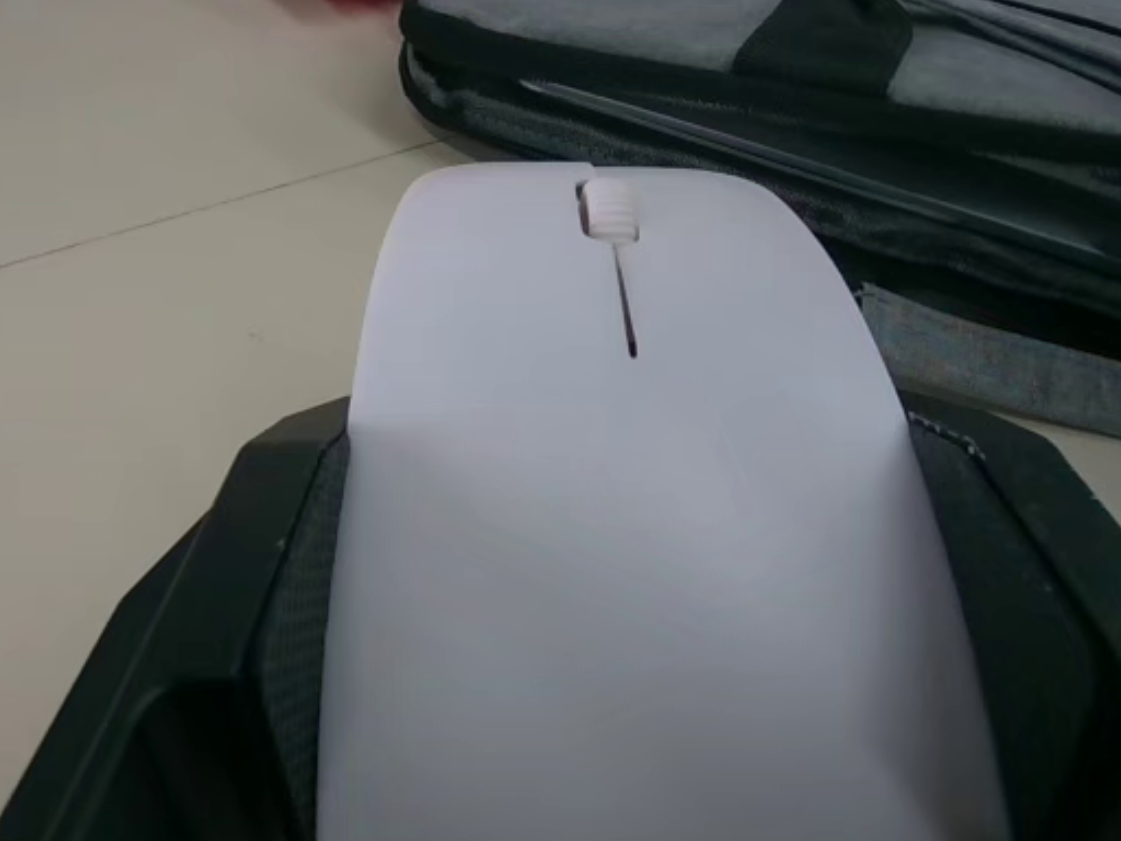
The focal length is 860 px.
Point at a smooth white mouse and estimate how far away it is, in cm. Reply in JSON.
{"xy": [646, 627], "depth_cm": 7.2}
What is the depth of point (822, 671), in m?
0.070
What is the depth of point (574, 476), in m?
0.080
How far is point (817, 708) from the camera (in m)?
0.069
